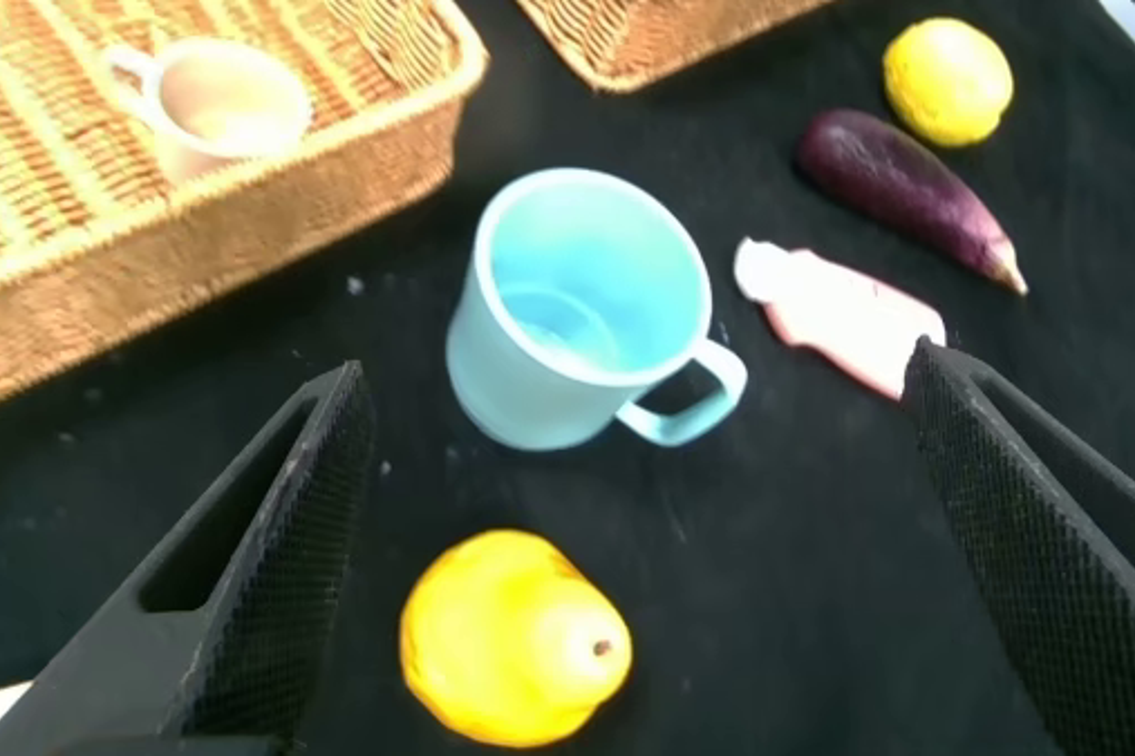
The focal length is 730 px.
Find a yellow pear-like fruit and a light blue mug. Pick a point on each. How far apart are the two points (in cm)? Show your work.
Yellow pear-like fruit: at (516, 640), depth ≈ 21.4 cm
Light blue mug: at (585, 305), depth ≈ 30.5 cm
Difference across the image ≈ 11.3 cm
Depth difference = 30.5 − 21.4 = 9.1 cm
Straight-line distance = √(difference across the image² + depth difference²) = √(11.3² + 9.1²) = 14.5 cm
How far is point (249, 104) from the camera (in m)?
0.276
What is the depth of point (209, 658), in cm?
7.0
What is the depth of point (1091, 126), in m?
0.552
